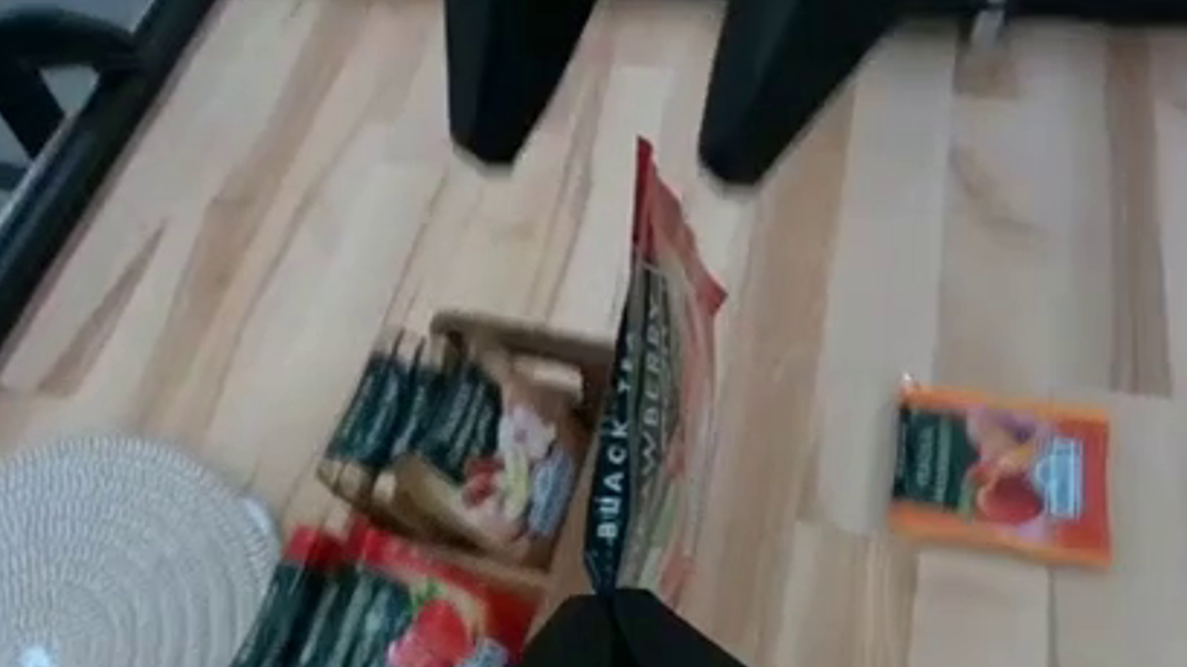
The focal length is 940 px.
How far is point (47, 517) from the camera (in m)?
0.37
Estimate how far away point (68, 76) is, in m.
0.51
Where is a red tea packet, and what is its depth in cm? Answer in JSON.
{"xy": [1002, 456], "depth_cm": 34.6}
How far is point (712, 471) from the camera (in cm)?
36.0
